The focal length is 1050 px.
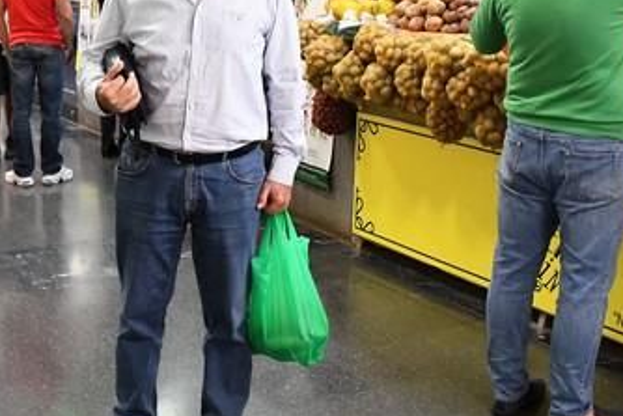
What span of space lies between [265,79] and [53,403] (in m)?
1.39

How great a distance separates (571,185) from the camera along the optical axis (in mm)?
3253

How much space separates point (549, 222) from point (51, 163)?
13.3 feet

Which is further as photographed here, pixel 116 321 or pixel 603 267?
pixel 116 321

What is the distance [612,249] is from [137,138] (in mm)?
1524

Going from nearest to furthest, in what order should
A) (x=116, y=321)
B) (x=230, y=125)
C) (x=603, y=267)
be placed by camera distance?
(x=230, y=125)
(x=603, y=267)
(x=116, y=321)

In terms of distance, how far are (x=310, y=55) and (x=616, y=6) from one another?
7.25ft

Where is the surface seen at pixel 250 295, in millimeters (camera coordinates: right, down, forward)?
(-167, 239, 2882)

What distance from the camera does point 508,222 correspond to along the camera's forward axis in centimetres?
349

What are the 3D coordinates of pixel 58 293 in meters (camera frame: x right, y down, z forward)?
(-1.11, 0.38, 4.55)

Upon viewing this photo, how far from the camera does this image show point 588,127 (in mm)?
3211

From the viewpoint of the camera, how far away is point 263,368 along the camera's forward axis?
12.6 ft

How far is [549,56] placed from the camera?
3.21m

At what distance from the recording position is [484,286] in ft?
15.1

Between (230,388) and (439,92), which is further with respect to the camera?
(439,92)

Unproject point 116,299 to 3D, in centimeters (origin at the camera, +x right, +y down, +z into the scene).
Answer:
(-84, 39, 450)

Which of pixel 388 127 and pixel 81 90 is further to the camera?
pixel 388 127

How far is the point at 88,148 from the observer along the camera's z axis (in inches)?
312

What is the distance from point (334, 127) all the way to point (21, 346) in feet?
6.74

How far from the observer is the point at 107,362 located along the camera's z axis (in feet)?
12.6

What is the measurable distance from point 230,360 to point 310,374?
0.89 metres

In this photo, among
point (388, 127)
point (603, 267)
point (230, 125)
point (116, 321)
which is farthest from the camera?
point (388, 127)

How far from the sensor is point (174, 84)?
270cm
